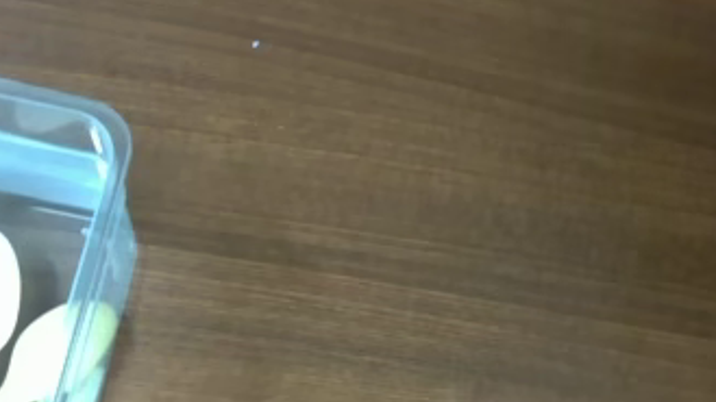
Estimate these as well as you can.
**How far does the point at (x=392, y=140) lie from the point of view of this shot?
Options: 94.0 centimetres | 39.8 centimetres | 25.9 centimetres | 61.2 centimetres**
39.8 centimetres

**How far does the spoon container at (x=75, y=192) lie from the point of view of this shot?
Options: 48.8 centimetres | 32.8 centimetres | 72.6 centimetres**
32.8 centimetres

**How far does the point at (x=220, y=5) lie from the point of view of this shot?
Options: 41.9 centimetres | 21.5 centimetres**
41.9 centimetres

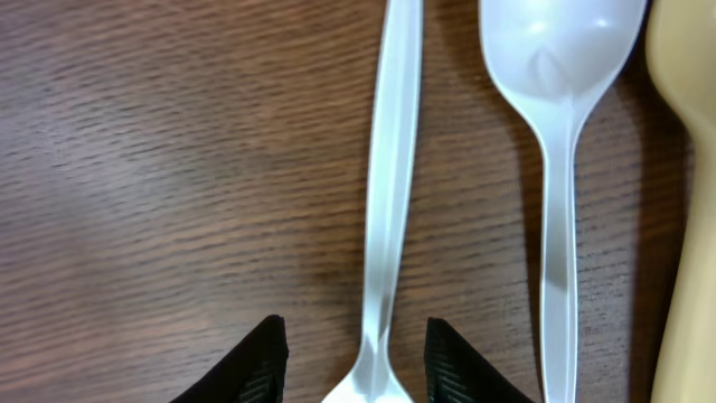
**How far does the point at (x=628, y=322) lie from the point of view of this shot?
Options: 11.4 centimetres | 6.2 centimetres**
11.4 centimetres

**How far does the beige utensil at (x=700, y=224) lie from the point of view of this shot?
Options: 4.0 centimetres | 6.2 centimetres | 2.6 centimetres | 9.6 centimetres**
9.6 centimetres

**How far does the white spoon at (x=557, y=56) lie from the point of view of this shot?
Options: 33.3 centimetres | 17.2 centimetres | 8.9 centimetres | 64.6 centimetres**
8.9 centimetres

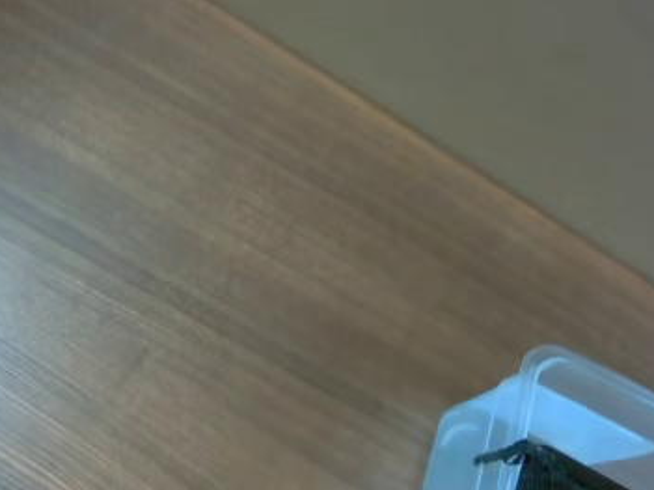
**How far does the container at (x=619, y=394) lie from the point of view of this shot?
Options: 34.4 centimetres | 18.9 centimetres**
34.4 centimetres

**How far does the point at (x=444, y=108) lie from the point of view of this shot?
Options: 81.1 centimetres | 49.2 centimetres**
49.2 centimetres

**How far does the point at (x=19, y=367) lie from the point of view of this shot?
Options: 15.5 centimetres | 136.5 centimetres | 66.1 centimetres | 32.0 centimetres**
32.0 centimetres

